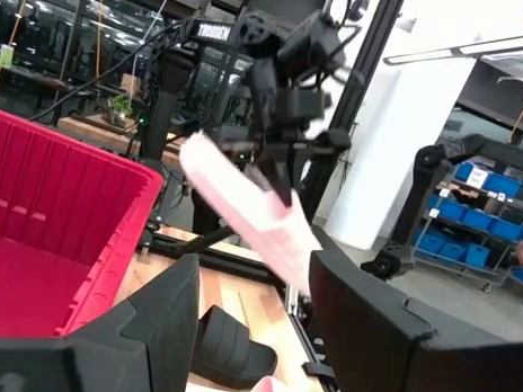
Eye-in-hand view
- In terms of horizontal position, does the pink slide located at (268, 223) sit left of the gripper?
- No
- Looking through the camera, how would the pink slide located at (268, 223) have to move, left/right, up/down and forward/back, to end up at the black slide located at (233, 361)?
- 1.5 inches left, 7.4 inches down, 2.8 inches forward
